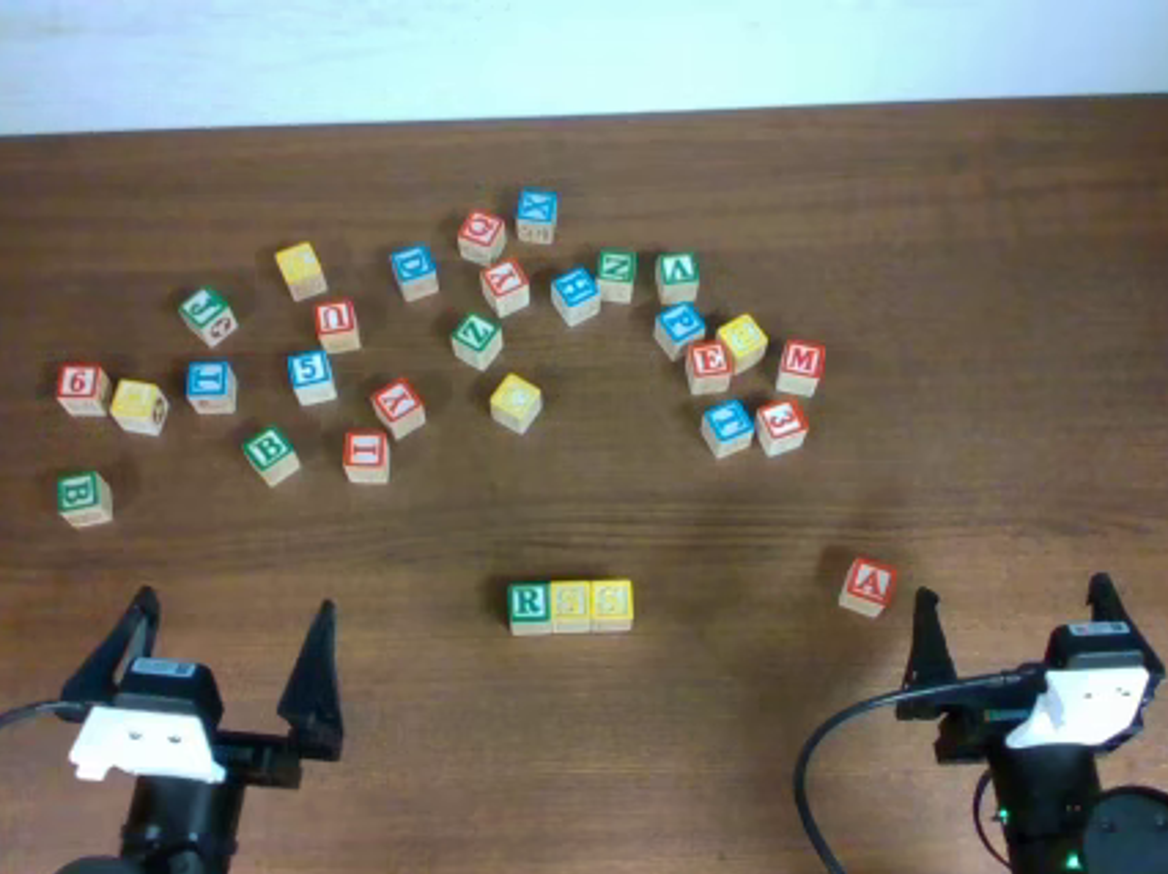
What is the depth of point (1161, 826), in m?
0.605
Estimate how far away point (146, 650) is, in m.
0.726
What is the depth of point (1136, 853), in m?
0.599
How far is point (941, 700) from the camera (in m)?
0.714
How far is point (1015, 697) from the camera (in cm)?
70.4
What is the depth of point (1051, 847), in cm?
64.4
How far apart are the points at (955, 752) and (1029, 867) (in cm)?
7.9
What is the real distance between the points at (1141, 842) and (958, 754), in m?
0.147
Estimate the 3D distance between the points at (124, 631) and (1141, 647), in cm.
58.0
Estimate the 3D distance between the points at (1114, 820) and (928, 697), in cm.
12.7
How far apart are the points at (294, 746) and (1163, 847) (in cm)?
44.6
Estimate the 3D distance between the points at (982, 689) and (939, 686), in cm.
2.4
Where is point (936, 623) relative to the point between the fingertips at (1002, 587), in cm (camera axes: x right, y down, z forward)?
-5.0, 1.9, -3.1
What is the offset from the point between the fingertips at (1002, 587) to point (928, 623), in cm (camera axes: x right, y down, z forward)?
-5.4, 1.9, -3.0
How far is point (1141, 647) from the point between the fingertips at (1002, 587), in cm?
8.7
